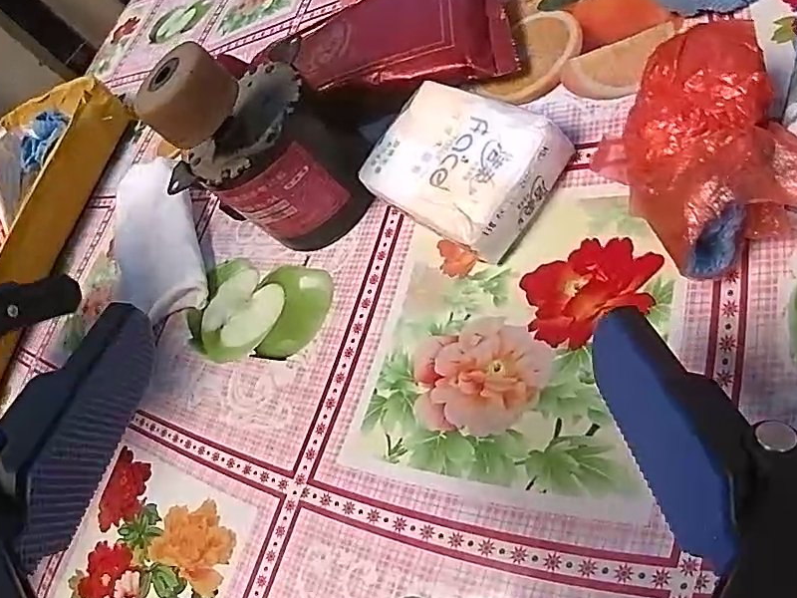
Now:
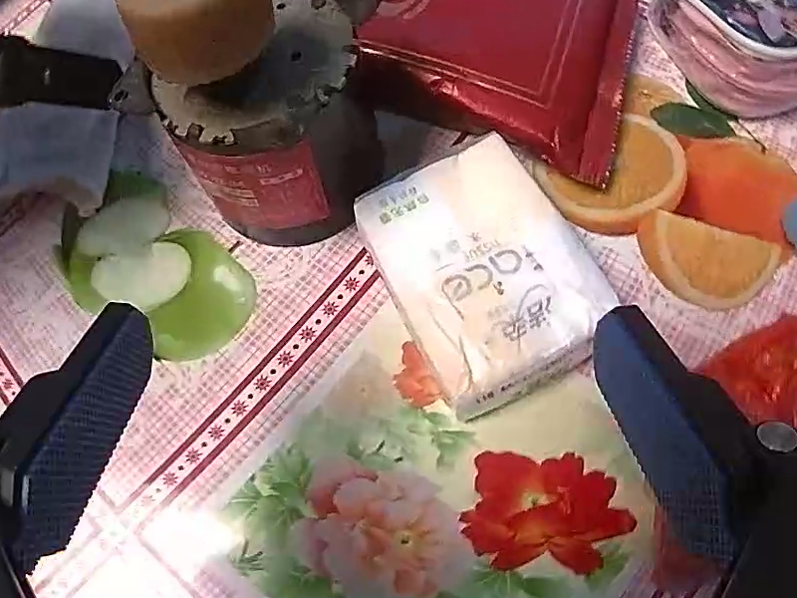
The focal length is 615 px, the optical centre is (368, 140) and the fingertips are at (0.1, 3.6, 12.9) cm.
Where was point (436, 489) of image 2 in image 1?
[502, 320]
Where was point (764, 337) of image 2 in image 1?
[651, 63]
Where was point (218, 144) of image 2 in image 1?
[243, 173]
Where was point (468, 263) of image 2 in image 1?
[440, 160]
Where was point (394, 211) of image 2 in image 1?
[382, 162]
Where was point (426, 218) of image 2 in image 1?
[403, 153]
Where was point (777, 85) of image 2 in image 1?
out of view
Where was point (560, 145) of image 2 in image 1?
[474, 62]
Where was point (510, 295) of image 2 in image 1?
[473, 159]
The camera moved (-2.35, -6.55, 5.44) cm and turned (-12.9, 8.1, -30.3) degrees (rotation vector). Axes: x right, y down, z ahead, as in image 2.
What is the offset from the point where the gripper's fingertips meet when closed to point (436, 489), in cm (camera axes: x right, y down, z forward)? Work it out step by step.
Match in image 1: (502, 320)
Lens distortion: too large to triangulate
Depth by eye ~ 13.4 cm
Right of the camera ~ 1.7 cm
Down from the camera ~ 8.7 cm
Offset = (right, down, depth) - fingertips = (1.7, 8.7, 13.4) - (0.1, 3.6, 12.9) = (1.6, 5.1, 0.5) cm
Is that point where the fingertips would close? no
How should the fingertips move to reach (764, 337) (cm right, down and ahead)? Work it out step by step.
Match in image 1: (651, 63)
Lens distortion: too large to triangulate
Depth by eye ~ 11.5 cm
Right of the camera ~ 9.1 cm
Down from the camera ~ 4.5 cm
Offset = (right, down, depth) - fingertips = (9.1, 4.5, 11.5) - (0.1, 3.6, 12.9) = (9.0, 0.9, -1.4) cm
Is that point where the fingertips would close? no
